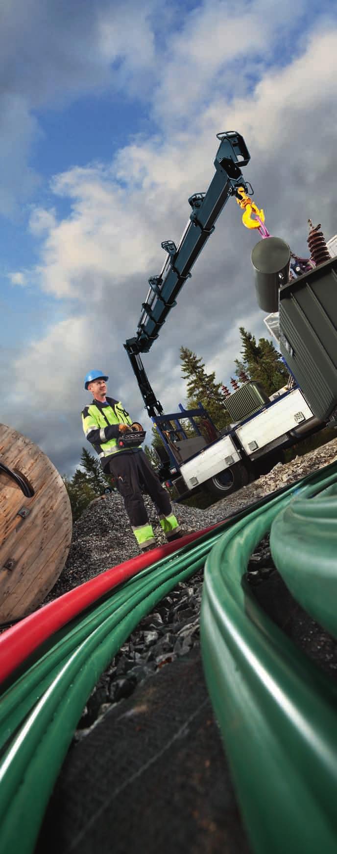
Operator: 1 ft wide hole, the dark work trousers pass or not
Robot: nope
